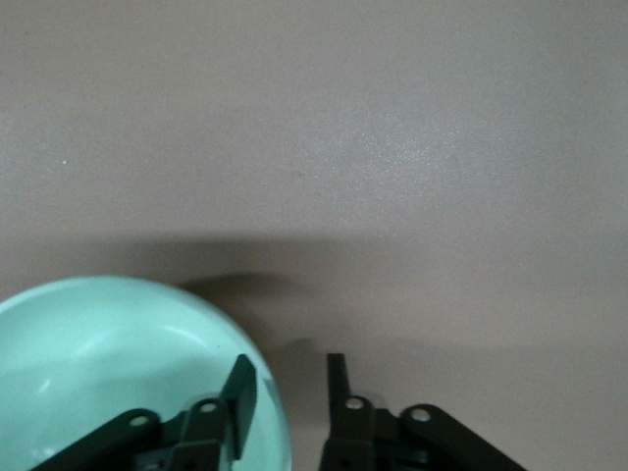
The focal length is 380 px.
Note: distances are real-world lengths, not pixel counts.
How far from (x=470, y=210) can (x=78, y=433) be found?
0.695ft

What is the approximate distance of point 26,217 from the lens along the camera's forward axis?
7.14 inches

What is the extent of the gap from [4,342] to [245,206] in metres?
0.11

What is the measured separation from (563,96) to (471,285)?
99mm

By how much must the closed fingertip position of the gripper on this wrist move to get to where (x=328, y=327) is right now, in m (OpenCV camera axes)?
(0.017, -0.016, 0.022)

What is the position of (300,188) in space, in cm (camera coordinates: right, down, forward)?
(-0.7, -2.3, 18.1)

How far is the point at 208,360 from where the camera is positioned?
172 millimetres

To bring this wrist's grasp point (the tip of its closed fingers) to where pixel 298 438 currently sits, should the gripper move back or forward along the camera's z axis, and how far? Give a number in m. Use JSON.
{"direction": "forward", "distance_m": 0.027}

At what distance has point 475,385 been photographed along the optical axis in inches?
7.42

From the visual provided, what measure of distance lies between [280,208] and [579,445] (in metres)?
0.19

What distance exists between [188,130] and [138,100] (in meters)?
0.03

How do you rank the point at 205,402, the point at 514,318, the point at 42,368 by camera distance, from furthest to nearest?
the point at 514,318 > the point at 42,368 > the point at 205,402

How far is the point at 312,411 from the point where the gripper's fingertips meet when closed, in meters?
0.04

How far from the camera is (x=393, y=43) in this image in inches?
6.93

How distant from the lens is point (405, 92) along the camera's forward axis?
178mm

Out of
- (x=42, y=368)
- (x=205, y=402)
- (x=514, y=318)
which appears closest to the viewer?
(x=205, y=402)

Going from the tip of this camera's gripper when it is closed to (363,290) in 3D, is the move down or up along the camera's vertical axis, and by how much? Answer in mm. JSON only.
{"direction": "up", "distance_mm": 34}

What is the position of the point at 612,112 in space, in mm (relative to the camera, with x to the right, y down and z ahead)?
(141, -59, 179)

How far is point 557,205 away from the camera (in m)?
0.18

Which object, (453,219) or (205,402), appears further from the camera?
(453,219)

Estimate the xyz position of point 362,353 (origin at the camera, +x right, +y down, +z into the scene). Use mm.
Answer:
(23, 58, 187)

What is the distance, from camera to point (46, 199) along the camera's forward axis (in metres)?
0.18

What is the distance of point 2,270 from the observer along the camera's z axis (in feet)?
0.60

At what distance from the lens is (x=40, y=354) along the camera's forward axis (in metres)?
0.16

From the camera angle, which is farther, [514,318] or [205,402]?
[514,318]

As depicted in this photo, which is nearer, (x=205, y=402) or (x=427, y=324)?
(x=205, y=402)
